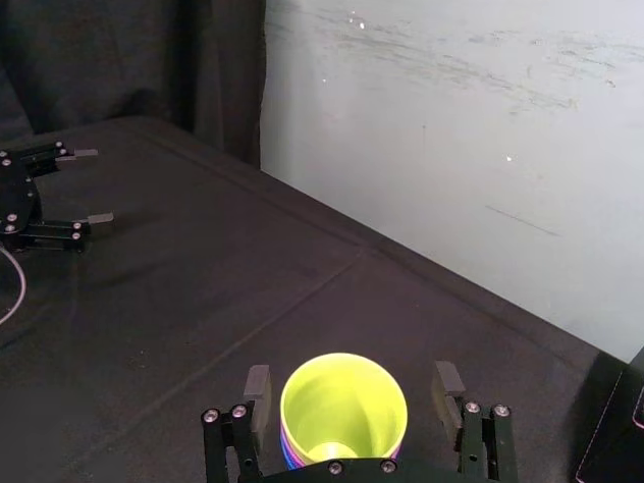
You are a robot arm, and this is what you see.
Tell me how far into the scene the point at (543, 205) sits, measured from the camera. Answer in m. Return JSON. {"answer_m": 0.603}
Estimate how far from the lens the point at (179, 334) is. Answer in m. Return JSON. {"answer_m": 0.362}
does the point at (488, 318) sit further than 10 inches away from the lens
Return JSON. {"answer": true}
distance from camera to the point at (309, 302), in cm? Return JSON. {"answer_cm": 40.4}
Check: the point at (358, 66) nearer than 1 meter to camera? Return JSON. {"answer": true}
